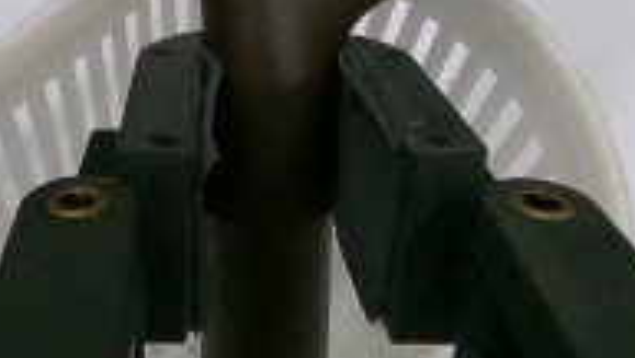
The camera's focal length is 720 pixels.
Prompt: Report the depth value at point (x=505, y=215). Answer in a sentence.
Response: The range from the camera to point (x=505, y=215) is 7.5 cm.

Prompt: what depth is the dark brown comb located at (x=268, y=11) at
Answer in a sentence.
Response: Measured from the camera, the dark brown comb located at (x=268, y=11) is 9.6 cm away.

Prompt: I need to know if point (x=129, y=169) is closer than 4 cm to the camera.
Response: no

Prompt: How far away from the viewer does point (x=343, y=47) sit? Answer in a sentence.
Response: Looking through the camera, point (x=343, y=47) is about 10.1 cm away.

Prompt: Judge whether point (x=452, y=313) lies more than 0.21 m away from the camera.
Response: no

